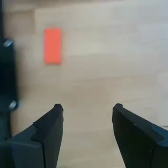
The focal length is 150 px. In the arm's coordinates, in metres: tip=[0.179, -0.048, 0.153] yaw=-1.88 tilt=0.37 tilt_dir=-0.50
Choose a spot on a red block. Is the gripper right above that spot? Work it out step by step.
Red block: pixel (53, 44)
Where the gripper would land: (69, 97)
Gap right in the picture ≈ -0.029 m
Gap up in the picture ≈ 0.094 m
Picture right, in the arm's axes = (cos(yaw), sin(yaw)) = (cos(-1.88), sin(-1.88)) = (-0.304, -0.953)
Picture up, in the arm's axes = (-sin(yaw), cos(yaw)) = (0.953, -0.304)
Move = gap right × picture right + gap up × picture up = -0.029 × (-0.304, -0.953) + 0.094 × (0.953, -0.304) = (0.098, -0.001) m
Goal = tip + move = (0.179, -0.048) + (0.098, -0.001) = (0.277, -0.049) m
Length of the move = √(0.098² + (-0.001)²) = 0.098 m
Lined up (within 0.02 m)? 0.098 ≥ 0.02, so no
